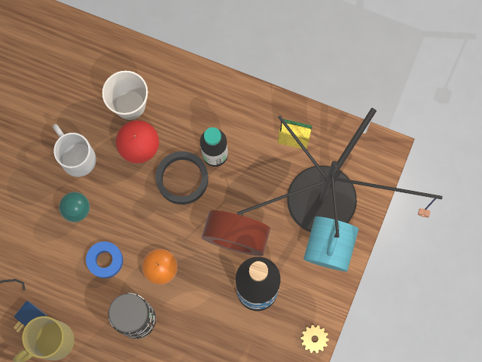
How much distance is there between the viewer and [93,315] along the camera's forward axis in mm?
1897

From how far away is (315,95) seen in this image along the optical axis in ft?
9.575

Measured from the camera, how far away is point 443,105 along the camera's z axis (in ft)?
9.542

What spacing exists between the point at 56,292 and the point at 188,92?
45.8 cm

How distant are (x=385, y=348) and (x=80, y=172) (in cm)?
119.1

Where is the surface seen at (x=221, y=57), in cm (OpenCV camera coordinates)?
(-5.5, -35.4, 294.4)

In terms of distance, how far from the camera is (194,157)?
193.3cm

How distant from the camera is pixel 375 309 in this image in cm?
279.0

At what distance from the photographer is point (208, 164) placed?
1.947 m

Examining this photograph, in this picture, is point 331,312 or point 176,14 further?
point 176,14

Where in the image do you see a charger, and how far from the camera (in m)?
[27, 314], 1.854 m

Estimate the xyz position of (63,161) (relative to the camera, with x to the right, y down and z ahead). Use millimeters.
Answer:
(-339, -37, 1955)

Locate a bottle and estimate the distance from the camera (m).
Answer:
(214, 147), 1.839 m

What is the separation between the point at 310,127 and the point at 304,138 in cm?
2.3

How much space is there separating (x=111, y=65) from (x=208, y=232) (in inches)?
16.93

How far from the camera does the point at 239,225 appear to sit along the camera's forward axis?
1.761m

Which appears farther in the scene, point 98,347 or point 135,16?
point 135,16

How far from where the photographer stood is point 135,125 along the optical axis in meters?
1.900
